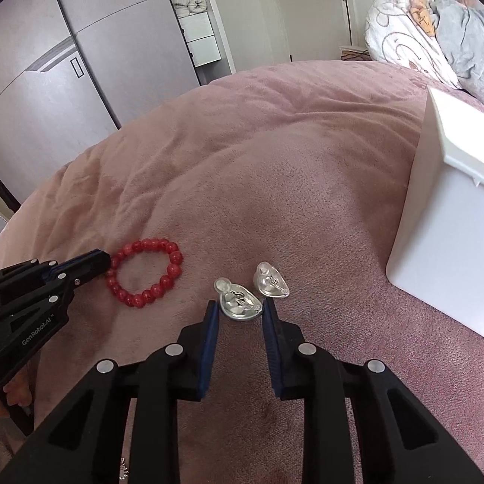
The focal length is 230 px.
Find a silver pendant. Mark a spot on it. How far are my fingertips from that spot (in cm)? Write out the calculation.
Where the fingertips would meet: pixel (243, 310), depth ≈ 12.9 cm
Silver pendant: pixel (238, 303), depth ≈ 12.6 cm
Ahead = object depth − fingertip depth = 12.6 − 12.9 = -0.3 cm
Right of the fingertips ≈ -0.3 cm
Down from the fingertips ≈ -0.5 cm
Distance = √(ahead² + right² + down²) = √((-0.3)² + (-0.3)² + (-0.5)²) = 0.7 cm
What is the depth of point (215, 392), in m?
0.111
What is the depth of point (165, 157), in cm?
23.8
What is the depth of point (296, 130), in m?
0.218
